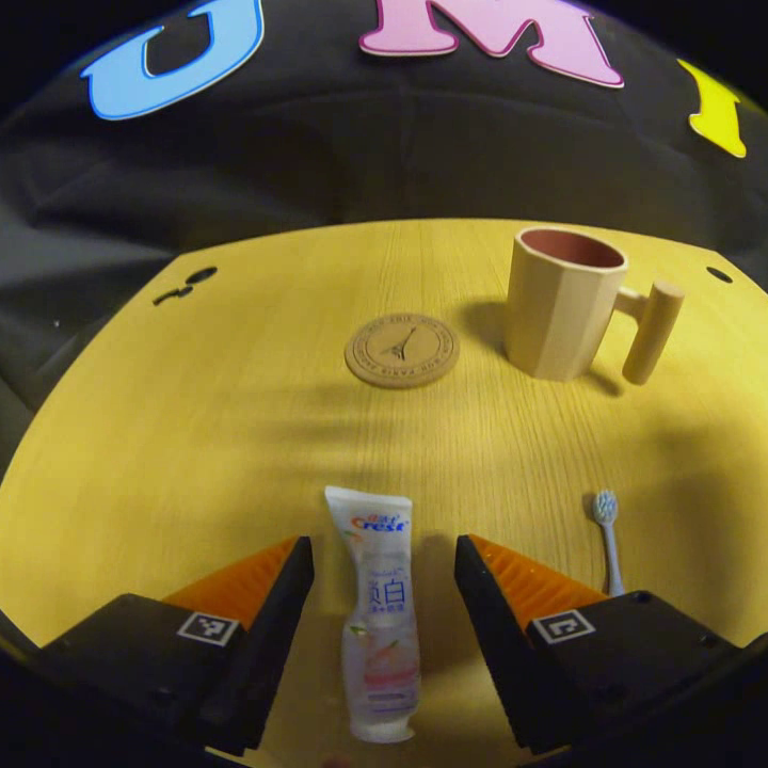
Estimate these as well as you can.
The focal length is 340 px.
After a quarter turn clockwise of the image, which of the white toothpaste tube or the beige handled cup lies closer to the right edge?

the beige handled cup

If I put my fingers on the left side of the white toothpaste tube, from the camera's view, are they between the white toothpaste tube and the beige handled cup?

no

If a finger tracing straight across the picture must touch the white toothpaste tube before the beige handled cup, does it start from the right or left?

left

